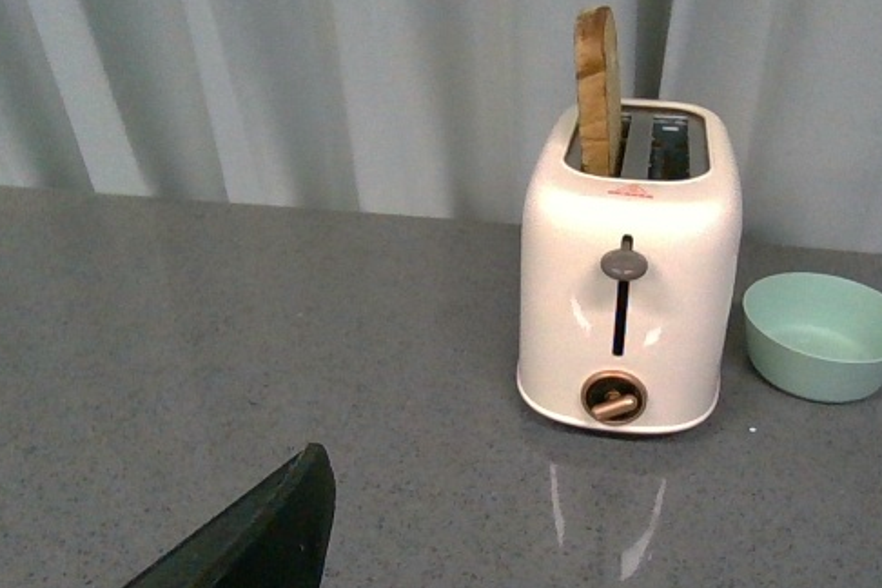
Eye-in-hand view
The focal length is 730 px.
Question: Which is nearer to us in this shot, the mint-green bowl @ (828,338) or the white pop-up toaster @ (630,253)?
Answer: The white pop-up toaster.

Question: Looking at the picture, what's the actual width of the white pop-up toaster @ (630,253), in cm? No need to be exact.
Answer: 12 cm.

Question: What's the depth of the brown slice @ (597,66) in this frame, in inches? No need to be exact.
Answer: 16 in.

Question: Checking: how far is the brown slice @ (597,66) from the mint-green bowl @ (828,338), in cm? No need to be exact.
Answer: 29 cm.

